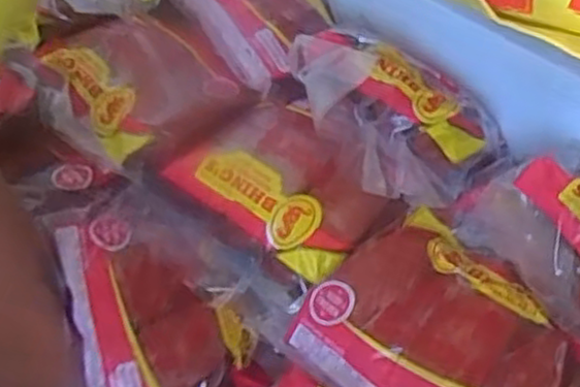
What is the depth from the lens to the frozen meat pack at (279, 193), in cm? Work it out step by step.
Opposite edges: (194, 135), (327, 275)
Actual span parallel to the image plane ≈ 10.6 cm
Span in the image = √((327 - 194)² + (275 - 135)²) = 193 px
Focal length ≈ 740 px
Depth = focal length × actual span / span in the image = 740 × 10.6 / 193 = 40.6 cm
